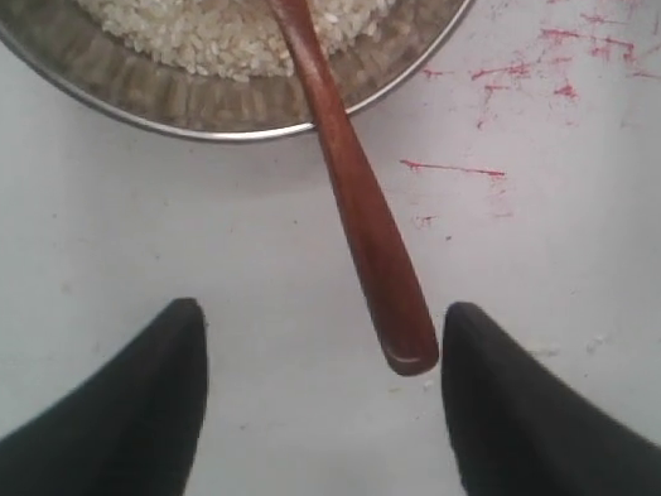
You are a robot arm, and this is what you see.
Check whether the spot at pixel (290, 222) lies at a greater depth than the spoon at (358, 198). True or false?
true
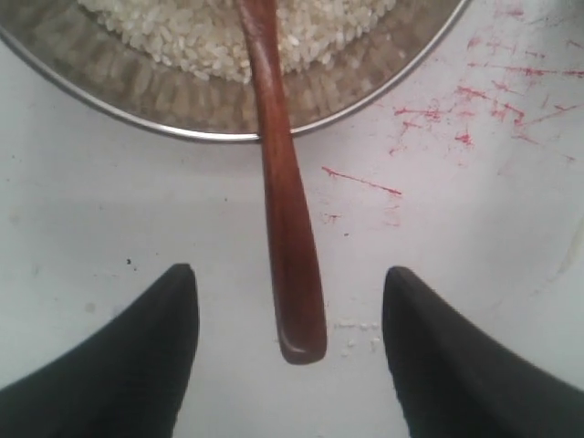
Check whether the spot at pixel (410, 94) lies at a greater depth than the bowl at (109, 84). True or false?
true
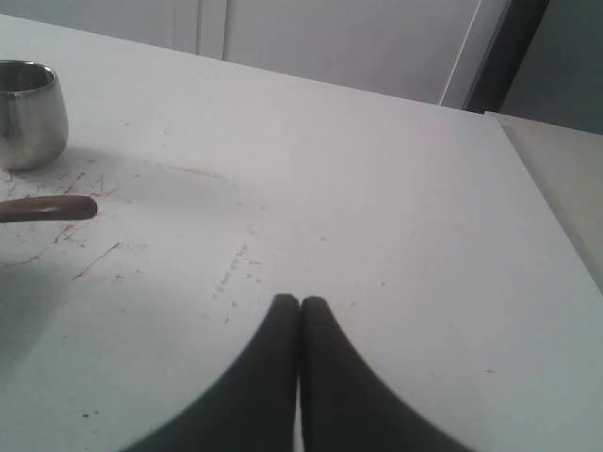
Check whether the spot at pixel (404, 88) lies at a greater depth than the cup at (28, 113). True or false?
true
